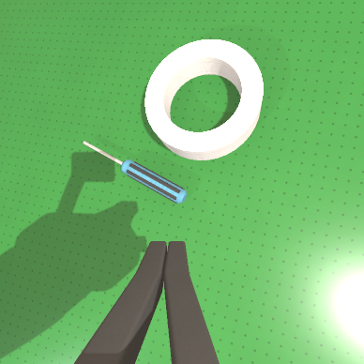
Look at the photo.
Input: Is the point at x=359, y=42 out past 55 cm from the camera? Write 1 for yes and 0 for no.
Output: 0
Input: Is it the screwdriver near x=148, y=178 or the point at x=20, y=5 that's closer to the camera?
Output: The screwdriver near x=148, y=178 is nearer.
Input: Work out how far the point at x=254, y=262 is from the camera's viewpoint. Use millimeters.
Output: Somewhere near 208 mm.
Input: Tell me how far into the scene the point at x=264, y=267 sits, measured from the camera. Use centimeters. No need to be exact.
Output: The camera is 20 cm from the point at x=264, y=267.
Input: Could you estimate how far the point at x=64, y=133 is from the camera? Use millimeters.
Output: I'd estimate 294 mm.
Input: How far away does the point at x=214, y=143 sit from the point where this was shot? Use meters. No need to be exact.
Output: I'd say 0.22 m.
